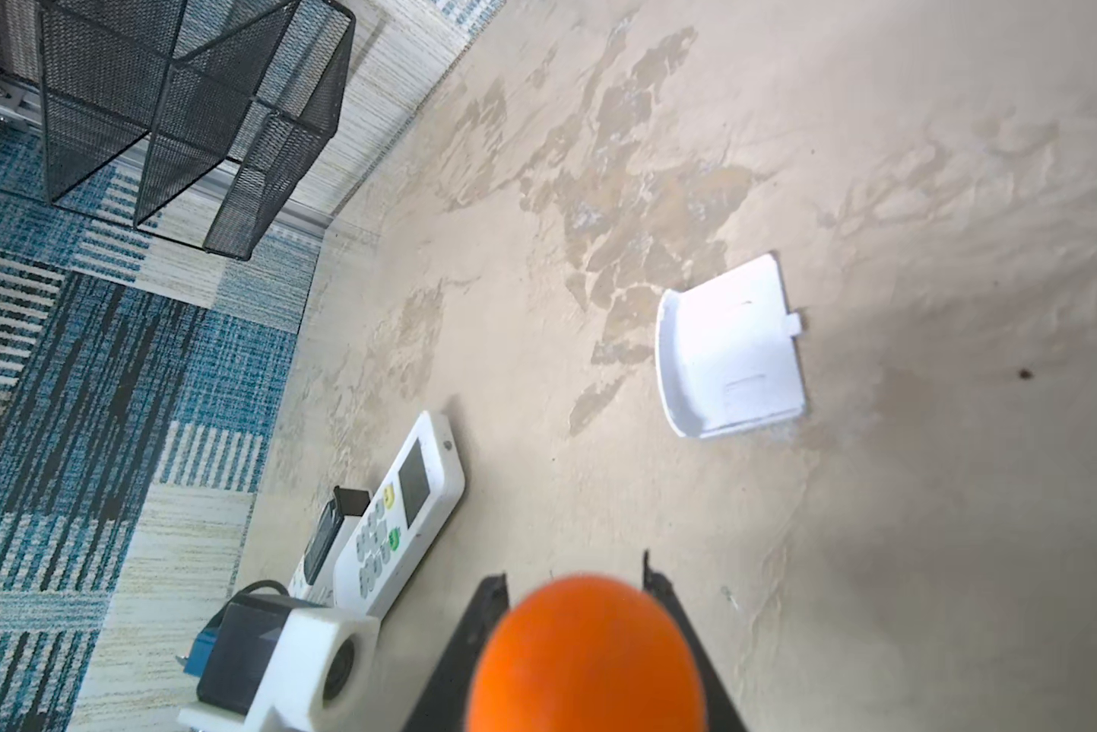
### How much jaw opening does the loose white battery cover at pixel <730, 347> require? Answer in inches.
About 1.9 inches.

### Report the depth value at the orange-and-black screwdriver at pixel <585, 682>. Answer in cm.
About 5.5 centimeters.

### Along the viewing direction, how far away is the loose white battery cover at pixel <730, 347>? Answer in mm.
About 162 millimeters.

